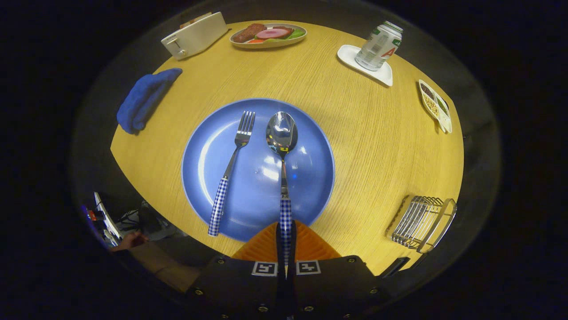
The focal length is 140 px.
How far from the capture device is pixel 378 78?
20.3cm

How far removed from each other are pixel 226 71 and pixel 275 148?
0.229 metres

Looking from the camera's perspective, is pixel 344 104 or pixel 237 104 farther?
pixel 344 104

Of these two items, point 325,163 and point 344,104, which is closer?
point 325,163

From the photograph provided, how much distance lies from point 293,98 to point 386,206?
0.819ft

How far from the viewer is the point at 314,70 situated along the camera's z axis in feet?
0.698

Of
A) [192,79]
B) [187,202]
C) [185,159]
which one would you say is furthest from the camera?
[192,79]

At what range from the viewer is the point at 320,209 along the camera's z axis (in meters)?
0.157

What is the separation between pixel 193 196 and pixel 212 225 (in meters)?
0.053

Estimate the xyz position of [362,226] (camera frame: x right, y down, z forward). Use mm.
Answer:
(115, 114, 177)

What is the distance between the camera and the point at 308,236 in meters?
0.105

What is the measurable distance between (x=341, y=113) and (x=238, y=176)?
0.185 metres

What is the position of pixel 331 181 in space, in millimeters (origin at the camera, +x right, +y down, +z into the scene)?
(50, 25, 160)

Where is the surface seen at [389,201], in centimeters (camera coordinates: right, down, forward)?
(16.5, 7.4, 18.1)

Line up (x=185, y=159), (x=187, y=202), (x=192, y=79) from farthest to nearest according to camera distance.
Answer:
(x=192, y=79) → (x=187, y=202) → (x=185, y=159)

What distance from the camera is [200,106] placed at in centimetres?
20.5

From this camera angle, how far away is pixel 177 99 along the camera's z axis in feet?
0.693

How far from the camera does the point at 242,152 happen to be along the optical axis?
185 millimetres

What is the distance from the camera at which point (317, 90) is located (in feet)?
0.678

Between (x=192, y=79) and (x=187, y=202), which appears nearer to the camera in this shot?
(x=187, y=202)

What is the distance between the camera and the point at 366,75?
0.211m

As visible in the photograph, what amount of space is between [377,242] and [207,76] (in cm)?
49.7

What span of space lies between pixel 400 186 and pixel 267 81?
311 mm
